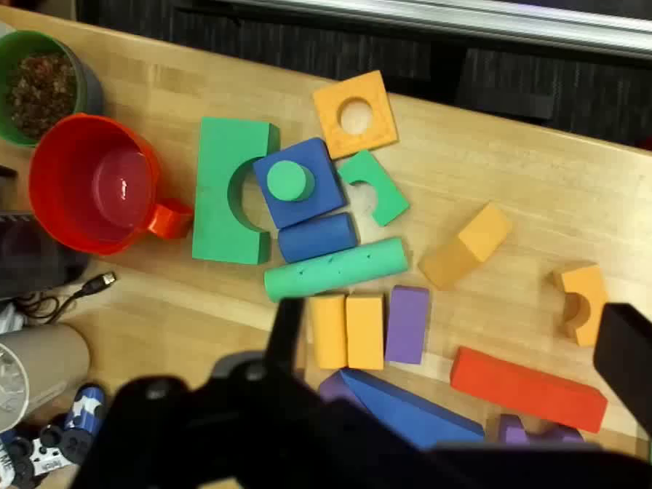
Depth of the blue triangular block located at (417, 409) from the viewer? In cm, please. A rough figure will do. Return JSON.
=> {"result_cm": 45}
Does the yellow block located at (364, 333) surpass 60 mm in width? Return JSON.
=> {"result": false}
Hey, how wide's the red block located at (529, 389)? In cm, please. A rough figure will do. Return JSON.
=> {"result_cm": 4}
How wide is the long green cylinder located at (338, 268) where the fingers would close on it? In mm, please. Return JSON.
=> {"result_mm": 30}
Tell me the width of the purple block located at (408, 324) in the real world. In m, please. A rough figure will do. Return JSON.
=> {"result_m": 0.03}
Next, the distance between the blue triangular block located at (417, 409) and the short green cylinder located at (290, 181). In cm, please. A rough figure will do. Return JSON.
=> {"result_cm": 21}
